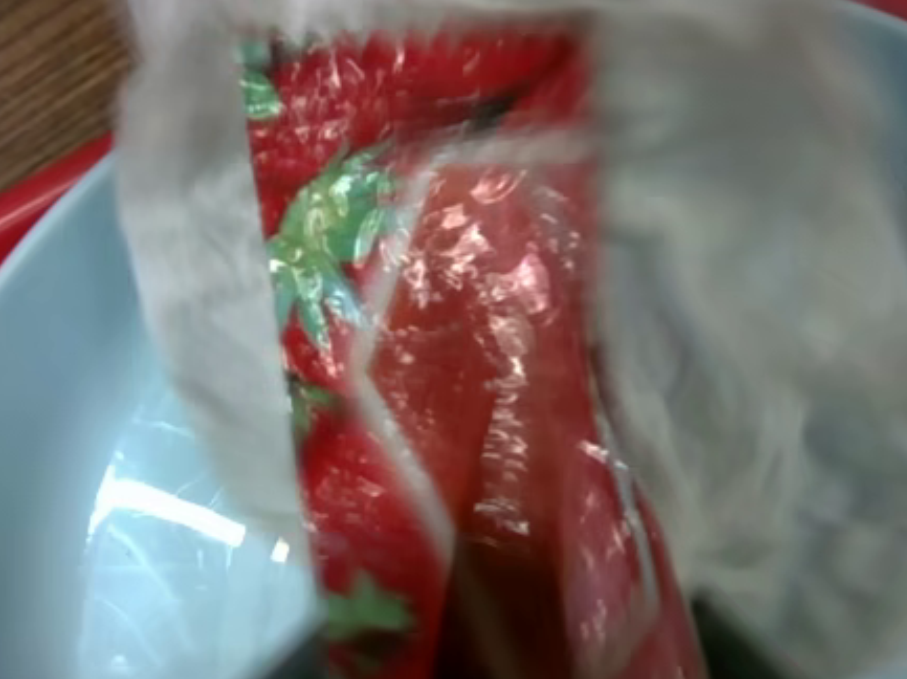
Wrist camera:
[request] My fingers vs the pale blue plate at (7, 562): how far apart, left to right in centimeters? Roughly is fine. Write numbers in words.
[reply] left seven centimetres
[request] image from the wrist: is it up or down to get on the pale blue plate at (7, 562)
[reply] up
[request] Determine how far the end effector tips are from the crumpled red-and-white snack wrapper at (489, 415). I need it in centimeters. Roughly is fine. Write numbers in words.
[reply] four centimetres
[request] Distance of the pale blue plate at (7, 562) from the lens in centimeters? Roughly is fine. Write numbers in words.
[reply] nine centimetres
